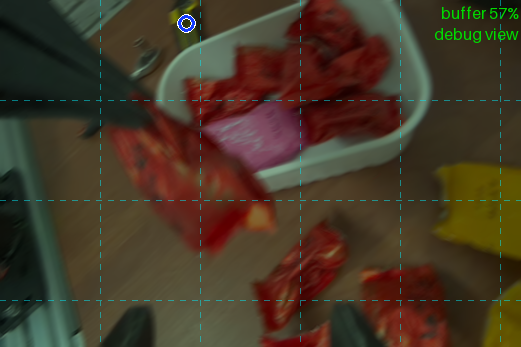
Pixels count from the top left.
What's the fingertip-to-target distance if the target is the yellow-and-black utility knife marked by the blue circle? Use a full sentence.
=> The gap between the jaw tips and the yellow-and-black utility knife marked by the blue circle is about 45.0 cm.
